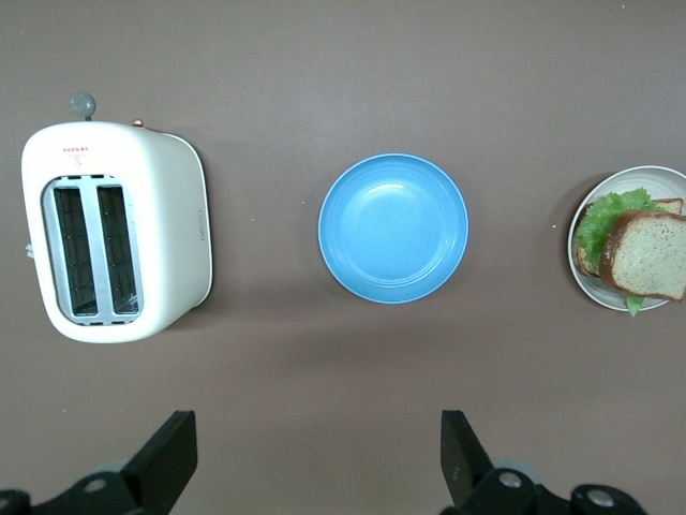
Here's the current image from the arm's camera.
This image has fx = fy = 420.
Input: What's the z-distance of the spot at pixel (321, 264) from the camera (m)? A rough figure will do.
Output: 0.58 metres
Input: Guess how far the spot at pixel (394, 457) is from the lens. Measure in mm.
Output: 632 millimetres
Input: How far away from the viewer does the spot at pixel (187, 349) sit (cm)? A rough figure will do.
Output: 60 centimetres
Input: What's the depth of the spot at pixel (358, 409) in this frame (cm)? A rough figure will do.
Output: 62 centimetres
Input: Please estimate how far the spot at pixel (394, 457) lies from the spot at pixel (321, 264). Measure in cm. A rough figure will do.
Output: 32 centimetres
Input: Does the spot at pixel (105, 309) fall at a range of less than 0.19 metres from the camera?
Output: no
